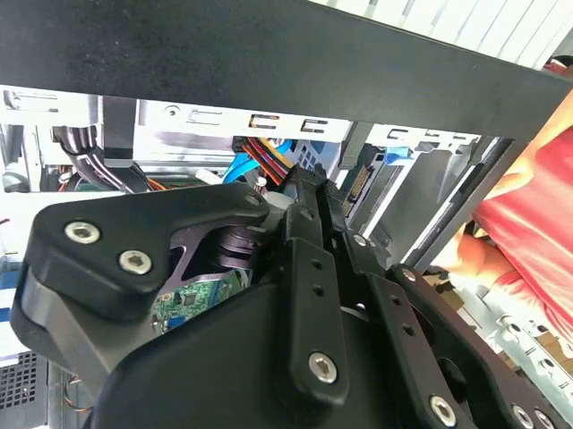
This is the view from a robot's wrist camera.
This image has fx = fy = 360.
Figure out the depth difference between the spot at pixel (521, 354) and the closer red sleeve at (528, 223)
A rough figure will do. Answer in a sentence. Compared with the red sleeve at (528, 223), the spot at pixel (521, 354) is farther from the lens by 127cm.
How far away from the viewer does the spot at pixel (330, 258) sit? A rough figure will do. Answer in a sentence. The distance from the camera to the spot at pixel (330, 258) is 10cm.
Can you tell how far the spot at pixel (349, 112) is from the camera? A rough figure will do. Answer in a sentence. Seen from the camera, the spot at pixel (349, 112) lies at a depth of 14cm.
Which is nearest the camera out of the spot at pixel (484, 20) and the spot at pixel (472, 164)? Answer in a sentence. The nearer to the camera, of the spot at pixel (484, 20) and the spot at pixel (472, 164), is the spot at pixel (472, 164).
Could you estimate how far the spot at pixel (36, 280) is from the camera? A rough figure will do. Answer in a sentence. From the viewpoint of this photo, the spot at pixel (36, 280) is 7cm away.
